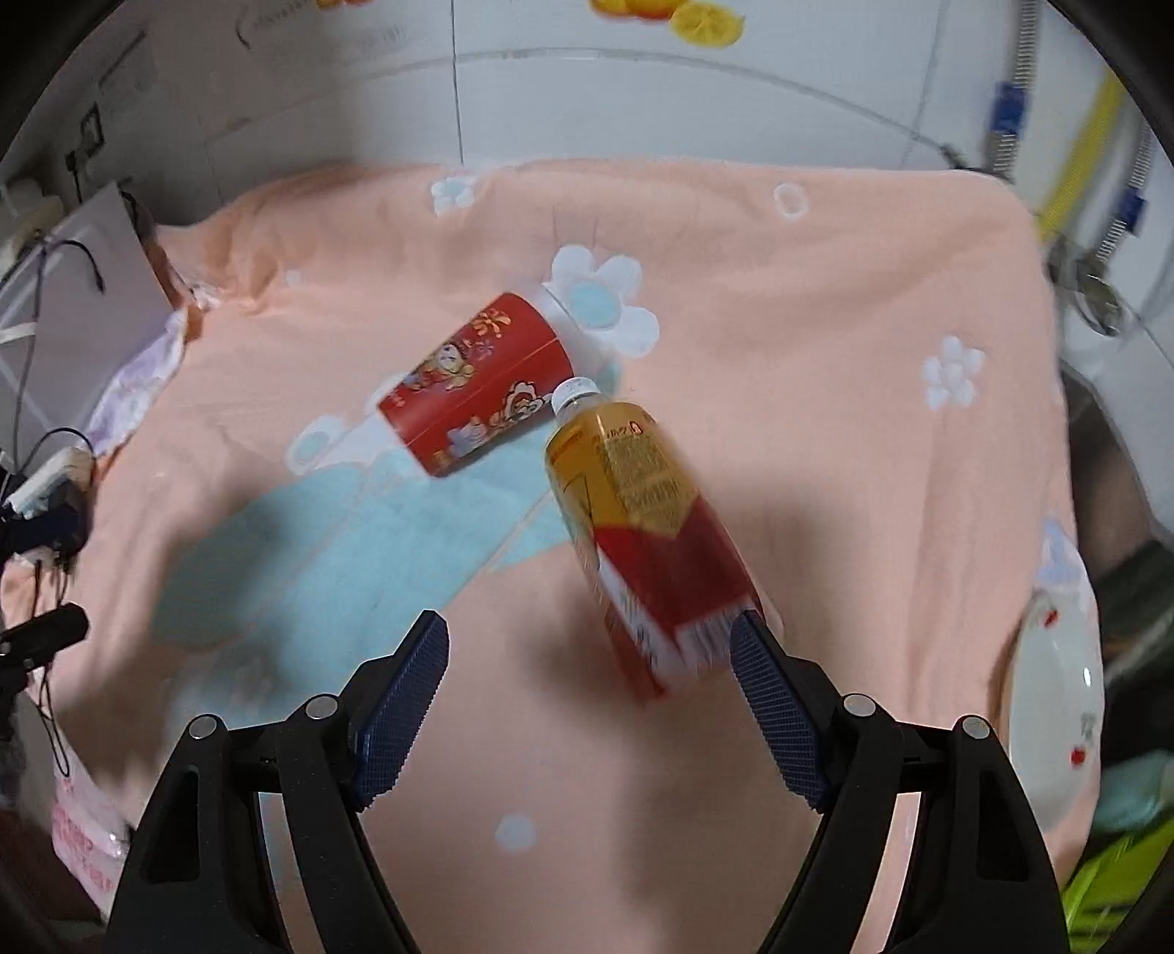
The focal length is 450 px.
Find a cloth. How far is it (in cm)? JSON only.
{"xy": [850, 369], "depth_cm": 23.9}
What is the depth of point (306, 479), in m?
0.269
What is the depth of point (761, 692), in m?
0.093
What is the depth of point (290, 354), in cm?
33.4
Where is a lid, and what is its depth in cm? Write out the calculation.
Location: (572, 389)
Endpoints: (552, 401), (593, 381)
Size in pixels = √((593 - 552)² + (401 - 381)²) = 46 px
Real size ≈ 2.7 cm
Distance = focal length × real size / size in pixels = 450 × 2.7 / 46 = 26.4 cm
